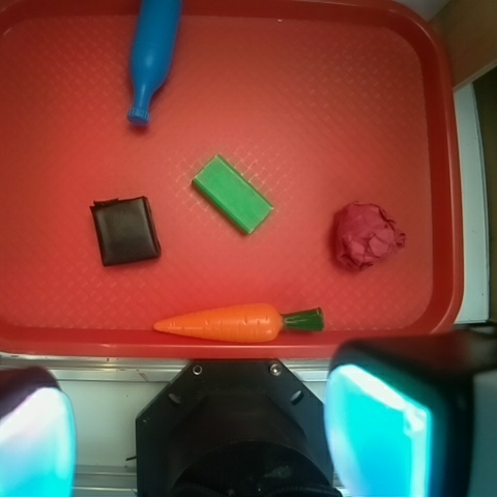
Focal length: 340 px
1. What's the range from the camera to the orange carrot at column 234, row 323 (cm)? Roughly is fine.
It's about 25 cm away.
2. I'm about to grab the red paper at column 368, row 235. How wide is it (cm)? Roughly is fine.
Approximately 5 cm.
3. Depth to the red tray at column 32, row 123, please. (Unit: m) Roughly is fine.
0.27 m, roughly.
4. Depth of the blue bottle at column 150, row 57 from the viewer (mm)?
About 248 mm from the camera.
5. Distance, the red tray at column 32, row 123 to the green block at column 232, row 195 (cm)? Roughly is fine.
I get 17 cm.
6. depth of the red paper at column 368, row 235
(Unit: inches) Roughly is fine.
I'd estimate 9 in.
